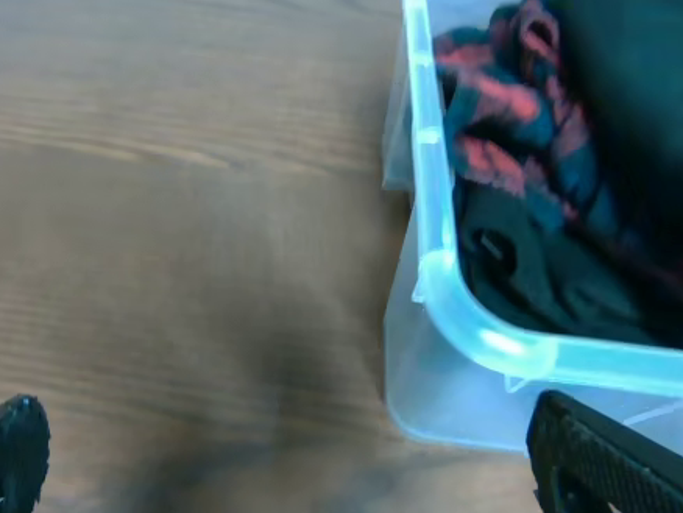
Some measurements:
Should the TCP slide left or right to align with the black garment at x=668, y=53? Format: JSON

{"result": "right"}

In the gripper frame, how far must I translate up or down so I'm aligned with the black garment at x=668, y=53 in cm? Format: JSON Positive means up.

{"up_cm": 5.1}

Forward distance along the tool axis, fingertips to the black garment at x=668, y=53 in cm? Format: JSON

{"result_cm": 14.1}

